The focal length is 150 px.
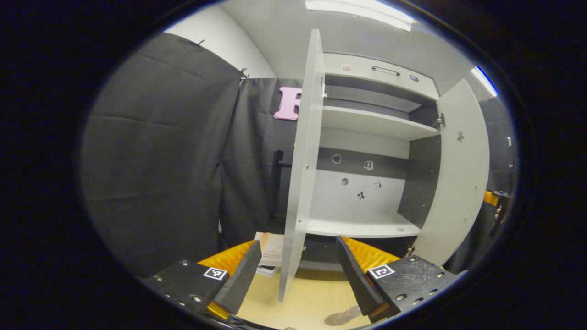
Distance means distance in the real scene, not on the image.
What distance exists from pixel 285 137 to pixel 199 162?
0.65 meters

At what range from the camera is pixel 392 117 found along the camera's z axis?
0.41 m

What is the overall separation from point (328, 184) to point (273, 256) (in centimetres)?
51.5

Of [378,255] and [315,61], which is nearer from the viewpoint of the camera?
[378,255]

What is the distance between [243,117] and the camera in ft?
3.52

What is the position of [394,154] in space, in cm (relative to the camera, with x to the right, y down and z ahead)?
(53.1, -8.0, 64.1)

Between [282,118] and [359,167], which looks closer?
[359,167]

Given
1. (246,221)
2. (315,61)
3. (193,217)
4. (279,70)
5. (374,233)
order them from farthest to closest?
(279,70), (246,221), (193,217), (374,233), (315,61)

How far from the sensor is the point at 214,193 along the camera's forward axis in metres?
0.96

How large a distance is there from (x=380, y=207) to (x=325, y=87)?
74.7 centimetres

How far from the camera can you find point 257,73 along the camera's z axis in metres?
1.89

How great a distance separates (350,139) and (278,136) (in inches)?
22.13

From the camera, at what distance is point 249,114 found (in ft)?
3.55

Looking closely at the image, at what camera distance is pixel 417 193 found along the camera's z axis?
0.49 metres

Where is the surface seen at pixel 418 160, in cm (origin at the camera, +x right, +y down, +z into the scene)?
(60.4, -3.8, 52.5)

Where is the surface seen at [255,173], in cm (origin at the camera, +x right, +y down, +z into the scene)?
(-28.7, 5.4, 105.4)

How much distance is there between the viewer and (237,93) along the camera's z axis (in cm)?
110.0

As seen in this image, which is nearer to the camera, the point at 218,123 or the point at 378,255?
the point at 378,255

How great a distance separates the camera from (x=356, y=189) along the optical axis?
69.9cm

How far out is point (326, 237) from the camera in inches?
28.98

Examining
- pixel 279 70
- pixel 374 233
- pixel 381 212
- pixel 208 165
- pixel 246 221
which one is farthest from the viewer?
pixel 279 70

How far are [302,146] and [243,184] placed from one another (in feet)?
3.16

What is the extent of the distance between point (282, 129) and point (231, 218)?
0.91 m
